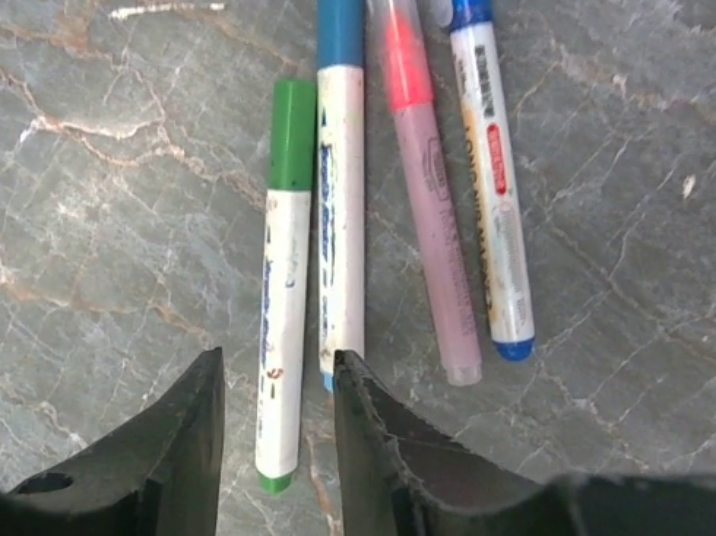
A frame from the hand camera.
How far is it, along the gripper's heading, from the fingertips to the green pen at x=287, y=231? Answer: 1.8 inches.
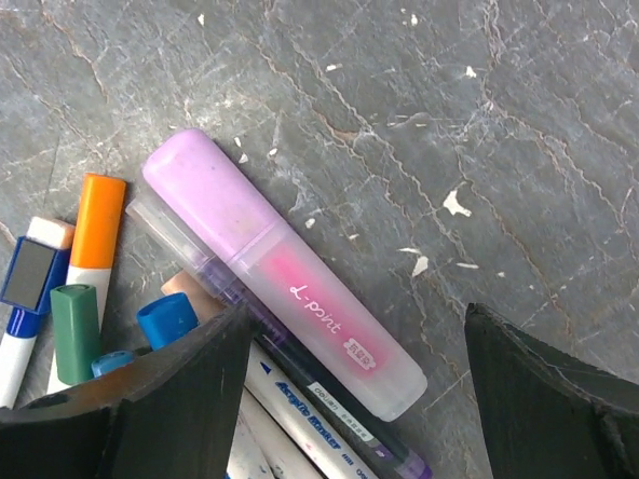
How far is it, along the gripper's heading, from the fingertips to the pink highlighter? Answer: 0.4 inches.
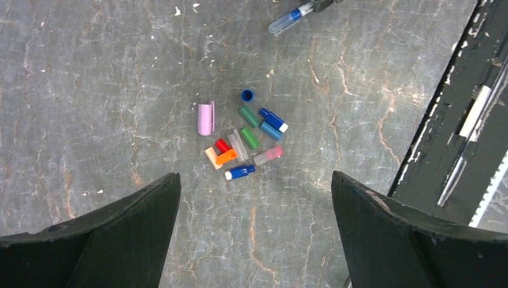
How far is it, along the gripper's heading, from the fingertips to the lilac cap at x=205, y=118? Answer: 6.0 inches.
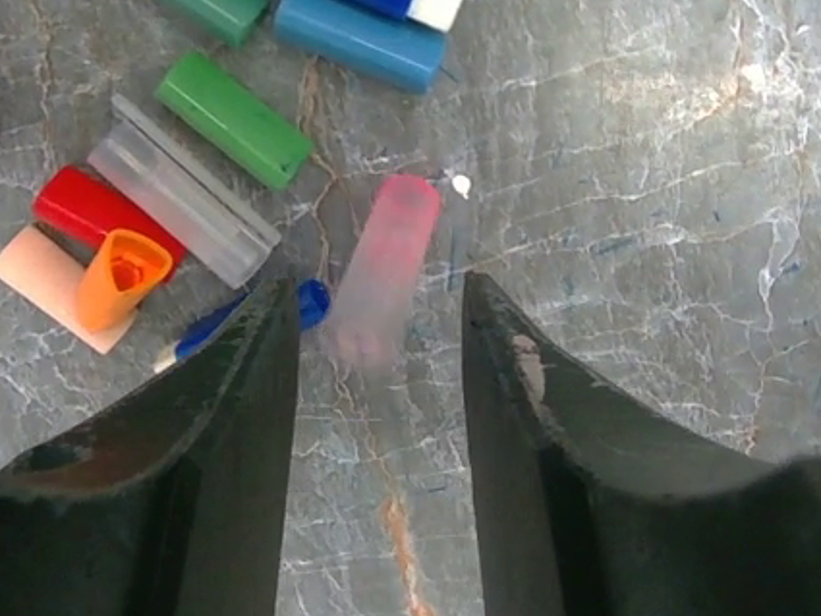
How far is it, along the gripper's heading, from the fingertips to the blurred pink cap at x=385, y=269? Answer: 0.7 inches.
